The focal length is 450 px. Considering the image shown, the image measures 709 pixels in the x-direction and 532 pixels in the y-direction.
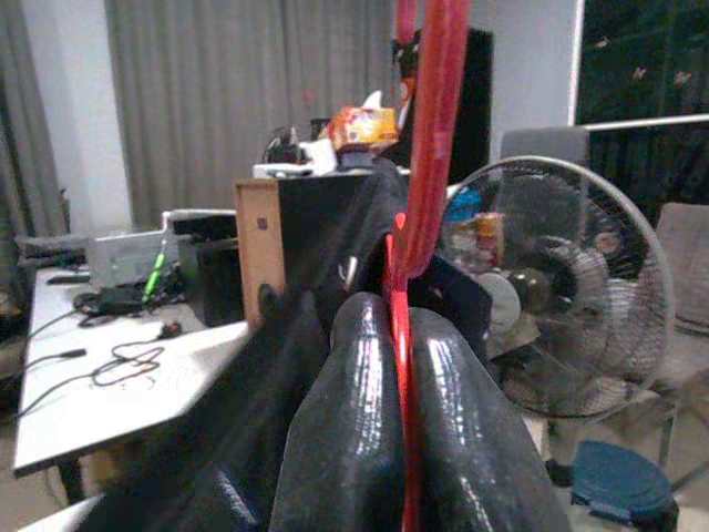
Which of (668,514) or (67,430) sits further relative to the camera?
(668,514)

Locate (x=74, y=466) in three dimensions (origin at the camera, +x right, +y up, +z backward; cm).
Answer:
(-41.8, -29.4, -66.5)

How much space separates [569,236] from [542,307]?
125 mm

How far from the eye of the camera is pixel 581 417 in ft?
2.25

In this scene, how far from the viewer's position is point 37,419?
0.70m

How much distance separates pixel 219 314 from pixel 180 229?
0.762 feet

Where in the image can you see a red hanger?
[430, 145]

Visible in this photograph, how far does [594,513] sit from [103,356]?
1138 millimetres

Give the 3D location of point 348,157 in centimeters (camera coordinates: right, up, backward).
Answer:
(-1.6, 21.7, -88.8)

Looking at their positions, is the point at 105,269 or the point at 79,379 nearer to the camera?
the point at 79,379

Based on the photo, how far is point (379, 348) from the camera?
0.227ft

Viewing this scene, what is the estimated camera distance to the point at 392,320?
0.258ft

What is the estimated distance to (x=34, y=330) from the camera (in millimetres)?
1043

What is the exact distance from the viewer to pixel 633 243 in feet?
1.92

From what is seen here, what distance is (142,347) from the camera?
36.88 inches

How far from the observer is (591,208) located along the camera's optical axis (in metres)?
0.62

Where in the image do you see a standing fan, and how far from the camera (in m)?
(565, 277), 0.697 m

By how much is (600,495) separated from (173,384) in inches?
38.82
